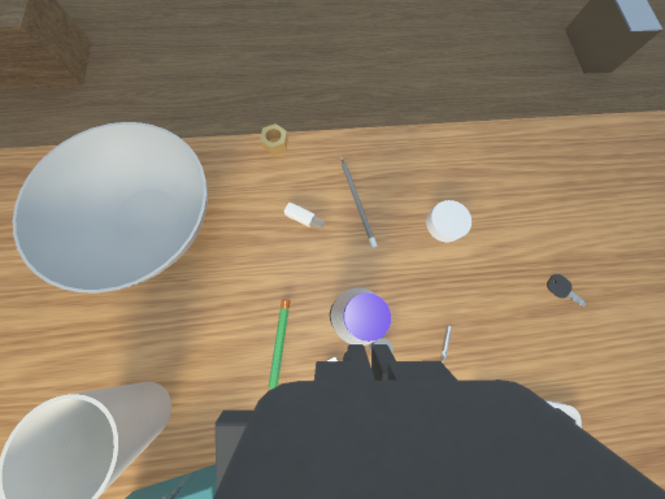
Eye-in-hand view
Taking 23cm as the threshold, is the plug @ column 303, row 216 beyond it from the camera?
Yes.
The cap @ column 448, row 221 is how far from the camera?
Somewhere near 30.6cm.
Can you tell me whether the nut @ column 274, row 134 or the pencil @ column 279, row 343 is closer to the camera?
The nearer one is the pencil.
